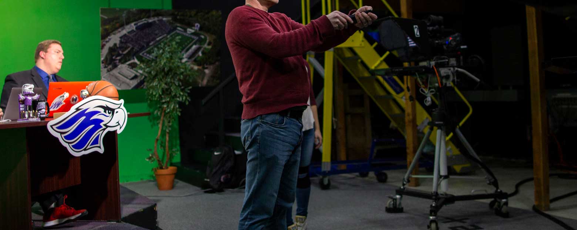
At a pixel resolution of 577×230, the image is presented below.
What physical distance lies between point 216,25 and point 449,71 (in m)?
3.64

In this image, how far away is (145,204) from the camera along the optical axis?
396 cm

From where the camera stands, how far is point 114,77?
251 inches

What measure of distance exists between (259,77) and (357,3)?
15.4 ft

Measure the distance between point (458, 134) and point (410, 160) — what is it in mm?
1541

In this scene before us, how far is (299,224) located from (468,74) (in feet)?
5.42

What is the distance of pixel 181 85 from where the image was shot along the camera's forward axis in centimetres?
636

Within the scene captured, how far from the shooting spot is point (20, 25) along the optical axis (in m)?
6.07

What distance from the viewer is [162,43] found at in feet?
21.6

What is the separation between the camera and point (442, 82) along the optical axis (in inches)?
161

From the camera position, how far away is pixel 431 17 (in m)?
4.12

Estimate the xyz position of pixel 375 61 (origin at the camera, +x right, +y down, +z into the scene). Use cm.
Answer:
(100, -61, 619)

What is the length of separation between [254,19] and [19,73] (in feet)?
9.14

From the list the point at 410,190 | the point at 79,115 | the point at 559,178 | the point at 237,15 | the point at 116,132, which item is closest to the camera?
the point at 237,15

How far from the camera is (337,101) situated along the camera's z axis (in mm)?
7033

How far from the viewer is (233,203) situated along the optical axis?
505 cm

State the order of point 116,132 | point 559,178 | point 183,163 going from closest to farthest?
point 116,132, point 559,178, point 183,163

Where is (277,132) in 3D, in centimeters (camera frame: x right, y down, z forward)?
(-5, 7, 226)

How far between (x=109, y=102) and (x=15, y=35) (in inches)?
154

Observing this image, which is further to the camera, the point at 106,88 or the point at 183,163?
the point at 183,163

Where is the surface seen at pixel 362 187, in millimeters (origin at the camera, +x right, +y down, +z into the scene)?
(792, 778, 5782)

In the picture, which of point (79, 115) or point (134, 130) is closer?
point (79, 115)

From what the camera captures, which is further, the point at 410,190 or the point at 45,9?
the point at 45,9
